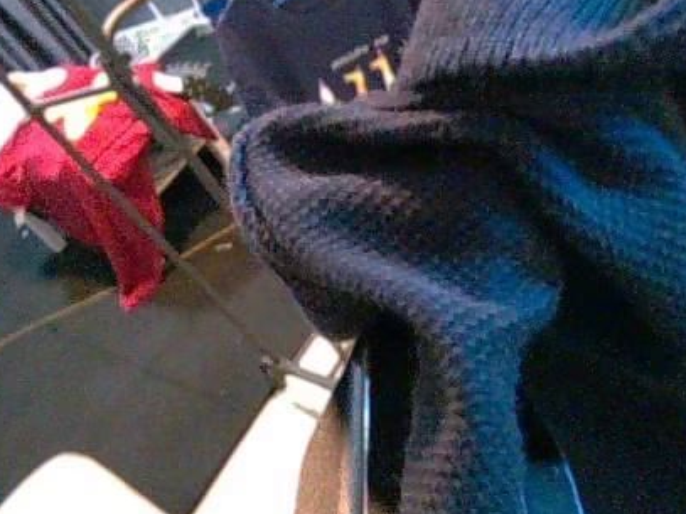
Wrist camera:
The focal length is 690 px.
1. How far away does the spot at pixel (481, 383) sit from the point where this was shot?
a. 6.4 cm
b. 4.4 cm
a
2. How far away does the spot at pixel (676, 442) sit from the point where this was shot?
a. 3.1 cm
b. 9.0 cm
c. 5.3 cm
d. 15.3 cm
b
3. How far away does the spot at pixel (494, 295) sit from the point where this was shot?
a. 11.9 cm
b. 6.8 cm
b
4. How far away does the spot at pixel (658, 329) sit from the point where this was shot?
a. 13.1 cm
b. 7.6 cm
b
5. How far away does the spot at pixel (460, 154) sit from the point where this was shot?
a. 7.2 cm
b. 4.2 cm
a
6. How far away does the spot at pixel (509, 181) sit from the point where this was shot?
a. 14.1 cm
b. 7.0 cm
b
